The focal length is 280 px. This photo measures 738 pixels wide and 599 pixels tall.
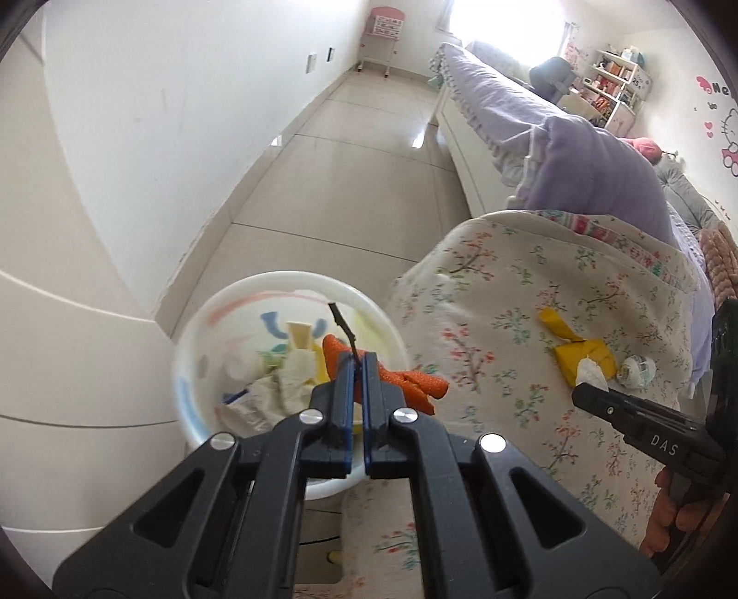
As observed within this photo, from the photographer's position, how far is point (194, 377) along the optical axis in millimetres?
201

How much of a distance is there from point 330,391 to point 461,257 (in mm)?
231

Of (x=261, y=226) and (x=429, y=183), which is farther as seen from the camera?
(x=429, y=183)

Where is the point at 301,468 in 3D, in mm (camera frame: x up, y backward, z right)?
(-46, -62, -15)

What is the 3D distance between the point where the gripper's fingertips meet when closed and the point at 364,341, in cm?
13.6

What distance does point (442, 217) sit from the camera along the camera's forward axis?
2.905 ft

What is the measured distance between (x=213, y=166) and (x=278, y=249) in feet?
0.845

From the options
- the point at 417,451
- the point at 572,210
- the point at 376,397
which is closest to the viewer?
the point at 417,451

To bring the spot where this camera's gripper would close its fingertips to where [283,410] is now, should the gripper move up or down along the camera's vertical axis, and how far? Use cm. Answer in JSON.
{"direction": "down", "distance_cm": 7.3}

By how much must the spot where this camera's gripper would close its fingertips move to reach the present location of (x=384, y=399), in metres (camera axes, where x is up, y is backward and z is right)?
(-0.002, 0.040, 0.009)

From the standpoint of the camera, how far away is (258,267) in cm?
62.8

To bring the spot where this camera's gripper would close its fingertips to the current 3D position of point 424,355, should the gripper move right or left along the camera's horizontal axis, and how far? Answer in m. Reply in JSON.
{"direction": "right", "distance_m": 0.055}

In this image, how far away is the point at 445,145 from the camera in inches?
50.09

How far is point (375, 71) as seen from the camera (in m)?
2.191

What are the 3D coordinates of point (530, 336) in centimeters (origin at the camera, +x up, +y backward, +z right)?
(-4.7, -24.9, 17.6)

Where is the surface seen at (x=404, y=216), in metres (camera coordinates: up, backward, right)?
(0.227, -0.845, 0.143)

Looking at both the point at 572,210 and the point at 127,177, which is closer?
the point at 572,210

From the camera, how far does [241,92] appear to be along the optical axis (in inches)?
19.95

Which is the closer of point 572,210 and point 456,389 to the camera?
point 456,389

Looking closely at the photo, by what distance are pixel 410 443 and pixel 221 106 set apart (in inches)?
25.47

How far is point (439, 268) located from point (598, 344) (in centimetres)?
22.7

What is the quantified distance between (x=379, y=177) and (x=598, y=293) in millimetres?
834

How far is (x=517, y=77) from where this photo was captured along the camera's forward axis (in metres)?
1.631

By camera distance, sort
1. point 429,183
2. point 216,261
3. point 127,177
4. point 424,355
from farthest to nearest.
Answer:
point 429,183, point 216,261, point 127,177, point 424,355

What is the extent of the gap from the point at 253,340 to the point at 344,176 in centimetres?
75.5

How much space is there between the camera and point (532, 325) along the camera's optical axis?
258 mm

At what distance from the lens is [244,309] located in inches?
9.92
